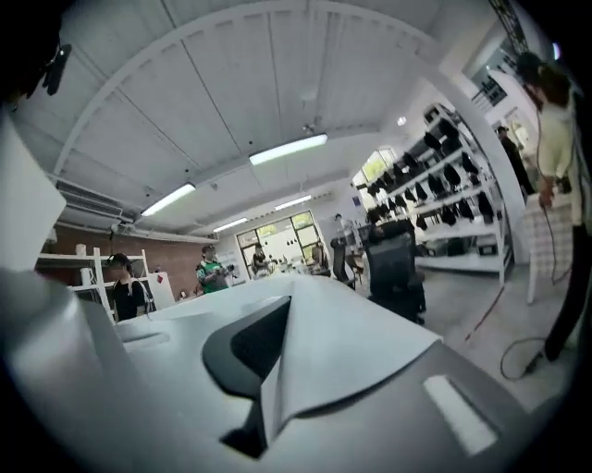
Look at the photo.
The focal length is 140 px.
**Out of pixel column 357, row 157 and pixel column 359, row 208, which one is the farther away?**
pixel column 359, row 208

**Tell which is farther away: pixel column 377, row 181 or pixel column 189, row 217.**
pixel column 189, row 217

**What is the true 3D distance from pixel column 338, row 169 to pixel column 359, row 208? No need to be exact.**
216 cm

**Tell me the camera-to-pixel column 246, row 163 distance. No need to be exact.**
208 cm

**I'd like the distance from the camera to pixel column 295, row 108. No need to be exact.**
153 cm

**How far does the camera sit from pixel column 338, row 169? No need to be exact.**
374 cm

